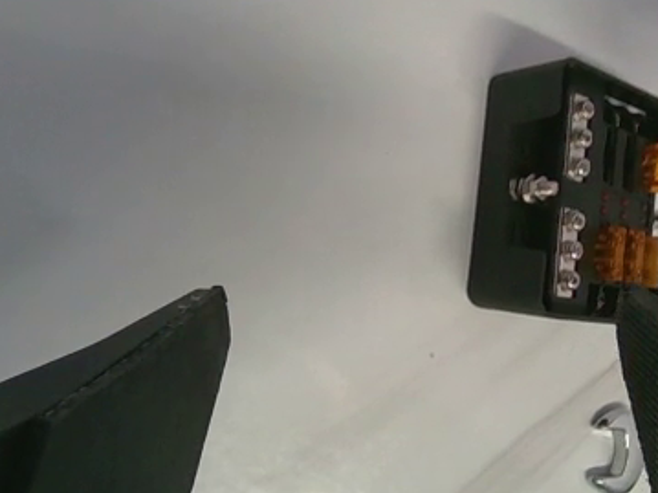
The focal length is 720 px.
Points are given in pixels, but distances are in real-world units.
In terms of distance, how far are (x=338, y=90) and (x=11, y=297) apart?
0.102 metres

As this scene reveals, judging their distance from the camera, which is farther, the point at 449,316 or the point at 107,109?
the point at 449,316

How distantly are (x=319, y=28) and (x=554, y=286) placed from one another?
0.109 m

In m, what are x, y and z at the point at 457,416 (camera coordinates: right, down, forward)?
(0.044, 0.058, 0.242)

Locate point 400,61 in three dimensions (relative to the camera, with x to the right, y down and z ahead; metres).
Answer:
(0.023, -0.059, 0.225)

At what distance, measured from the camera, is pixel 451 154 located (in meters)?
0.238

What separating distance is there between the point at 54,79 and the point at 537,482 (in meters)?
0.213

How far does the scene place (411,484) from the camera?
233mm

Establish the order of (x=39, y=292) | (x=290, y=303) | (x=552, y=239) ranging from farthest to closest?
1. (x=552, y=239)
2. (x=290, y=303)
3. (x=39, y=292)

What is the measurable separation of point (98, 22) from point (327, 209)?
0.078 meters

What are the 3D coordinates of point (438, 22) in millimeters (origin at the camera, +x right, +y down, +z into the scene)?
(37, -75, 233)

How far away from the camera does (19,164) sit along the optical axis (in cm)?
16.9

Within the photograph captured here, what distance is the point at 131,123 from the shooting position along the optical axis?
0.595 ft

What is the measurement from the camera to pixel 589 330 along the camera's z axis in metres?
0.281

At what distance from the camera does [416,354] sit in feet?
0.761

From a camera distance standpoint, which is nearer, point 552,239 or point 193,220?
point 193,220

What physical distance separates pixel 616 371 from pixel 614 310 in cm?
5.8

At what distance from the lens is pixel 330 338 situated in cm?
21.4

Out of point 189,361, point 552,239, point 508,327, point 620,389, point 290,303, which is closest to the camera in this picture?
point 189,361

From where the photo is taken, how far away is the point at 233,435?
199 millimetres

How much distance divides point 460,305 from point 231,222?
8.8 cm

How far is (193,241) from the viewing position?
191 millimetres

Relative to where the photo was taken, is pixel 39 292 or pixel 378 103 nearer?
pixel 39 292
